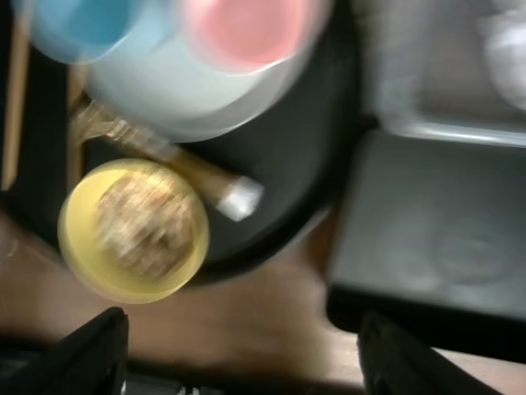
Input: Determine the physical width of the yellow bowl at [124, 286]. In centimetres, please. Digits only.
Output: 12.0
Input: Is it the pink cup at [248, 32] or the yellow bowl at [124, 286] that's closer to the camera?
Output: pink cup
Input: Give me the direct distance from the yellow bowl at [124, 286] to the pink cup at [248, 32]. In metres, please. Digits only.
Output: 0.239
